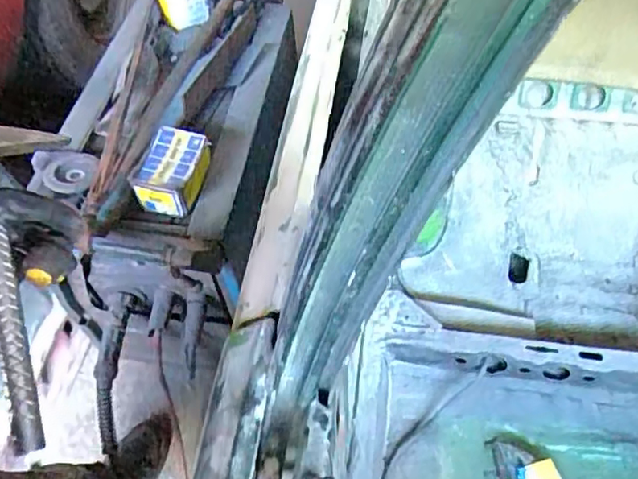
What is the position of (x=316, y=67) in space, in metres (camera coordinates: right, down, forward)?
(-0.003, -0.190, 0.643)

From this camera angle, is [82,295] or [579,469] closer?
[579,469]

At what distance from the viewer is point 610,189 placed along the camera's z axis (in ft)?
3.947

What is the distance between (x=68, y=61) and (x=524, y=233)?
1389mm

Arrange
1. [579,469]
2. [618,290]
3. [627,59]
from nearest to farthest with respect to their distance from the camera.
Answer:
[627,59]
[579,469]
[618,290]

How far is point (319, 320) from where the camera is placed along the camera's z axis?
1.119 ft

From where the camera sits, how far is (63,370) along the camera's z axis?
57.41 inches

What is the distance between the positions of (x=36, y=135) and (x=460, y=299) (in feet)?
2.693

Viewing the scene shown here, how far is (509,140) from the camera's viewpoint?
120.3 cm

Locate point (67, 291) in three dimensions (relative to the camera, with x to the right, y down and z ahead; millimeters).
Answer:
(-482, 98, 1171)

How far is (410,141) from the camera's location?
9.69 inches

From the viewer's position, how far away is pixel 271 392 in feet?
1.278

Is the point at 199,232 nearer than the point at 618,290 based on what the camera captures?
Yes

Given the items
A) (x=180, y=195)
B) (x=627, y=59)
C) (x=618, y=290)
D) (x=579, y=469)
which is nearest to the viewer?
(x=627, y=59)

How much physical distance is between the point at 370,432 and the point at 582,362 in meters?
0.392

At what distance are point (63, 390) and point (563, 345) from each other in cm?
112.0

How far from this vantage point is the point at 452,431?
1.047m

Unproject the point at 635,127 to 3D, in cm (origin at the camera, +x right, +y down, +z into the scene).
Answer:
(64.1, -22.6, 116.1)

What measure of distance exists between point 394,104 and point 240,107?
0.884m

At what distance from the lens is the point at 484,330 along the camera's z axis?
1.065m

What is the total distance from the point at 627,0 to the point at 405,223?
0.470 meters

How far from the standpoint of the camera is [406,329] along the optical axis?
1052 mm

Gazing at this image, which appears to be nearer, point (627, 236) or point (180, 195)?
point (180, 195)
